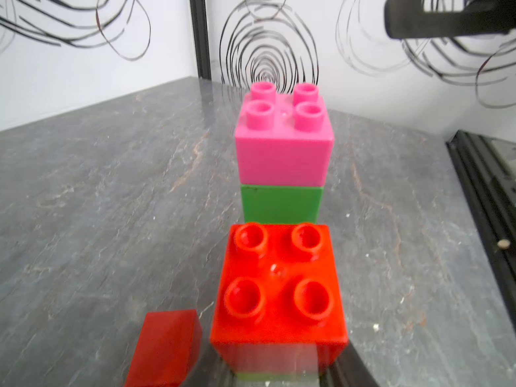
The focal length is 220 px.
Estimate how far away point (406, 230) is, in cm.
27.2
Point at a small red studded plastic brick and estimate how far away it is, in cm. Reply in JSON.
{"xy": [278, 325], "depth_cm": 5.4}
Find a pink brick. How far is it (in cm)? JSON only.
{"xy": [285, 138], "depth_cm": 7.0}
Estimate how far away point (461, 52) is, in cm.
46.4
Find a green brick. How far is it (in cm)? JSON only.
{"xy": [272, 204], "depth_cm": 8.7}
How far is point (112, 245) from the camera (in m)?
0.219
